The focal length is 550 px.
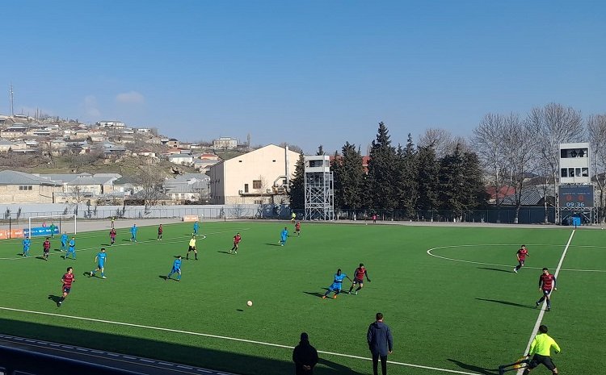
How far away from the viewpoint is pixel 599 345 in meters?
15.9

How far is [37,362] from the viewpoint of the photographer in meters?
3.03

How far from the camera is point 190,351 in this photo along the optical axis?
1605 centimetres

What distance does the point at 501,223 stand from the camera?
256ft

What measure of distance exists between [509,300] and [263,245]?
26.7 m

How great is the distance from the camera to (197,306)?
22422 millimetres

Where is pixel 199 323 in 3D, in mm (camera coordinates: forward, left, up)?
(19469, 3665, -4820)

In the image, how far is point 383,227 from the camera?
68.7 m

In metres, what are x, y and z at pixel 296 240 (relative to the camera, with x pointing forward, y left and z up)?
(50.88, 0.56, -4.92)

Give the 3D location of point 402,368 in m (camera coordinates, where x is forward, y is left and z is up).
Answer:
(14.45, -2.61, -4.76)

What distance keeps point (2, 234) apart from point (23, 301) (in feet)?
123

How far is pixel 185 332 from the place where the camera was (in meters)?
18.3

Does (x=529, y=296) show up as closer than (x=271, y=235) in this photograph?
Yes

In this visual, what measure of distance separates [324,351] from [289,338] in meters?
1.82

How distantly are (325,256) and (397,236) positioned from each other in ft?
58.6

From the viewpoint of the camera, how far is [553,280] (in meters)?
21.0

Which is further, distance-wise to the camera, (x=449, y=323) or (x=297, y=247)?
(x=297, y=247)

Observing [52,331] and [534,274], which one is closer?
[52,331]

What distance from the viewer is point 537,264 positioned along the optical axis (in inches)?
1313

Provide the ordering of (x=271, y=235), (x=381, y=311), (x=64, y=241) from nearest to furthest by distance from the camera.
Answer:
1. (x=381, y=311)
2. (x=64, y=241)
3. (x=271, y=235)

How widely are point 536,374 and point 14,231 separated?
57.4m

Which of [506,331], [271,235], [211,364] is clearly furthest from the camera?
[271,235]

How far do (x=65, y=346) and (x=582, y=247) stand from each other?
1519 inches
